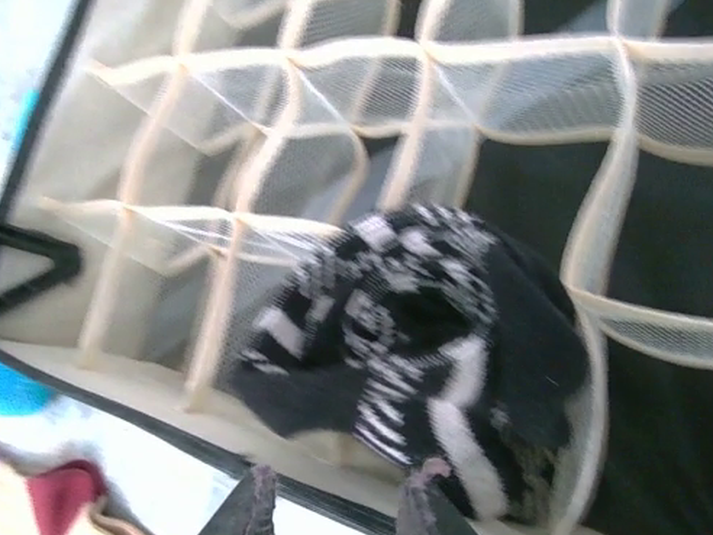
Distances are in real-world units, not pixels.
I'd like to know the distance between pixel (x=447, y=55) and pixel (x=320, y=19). 104 millimeters
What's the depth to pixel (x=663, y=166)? 250 millimeters
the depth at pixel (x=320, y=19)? 297 millimeters
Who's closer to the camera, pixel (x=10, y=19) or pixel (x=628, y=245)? pixel (x=628, y=245)
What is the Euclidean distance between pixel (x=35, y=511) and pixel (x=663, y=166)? 362 millimeters
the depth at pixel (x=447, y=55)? 222 millimeters
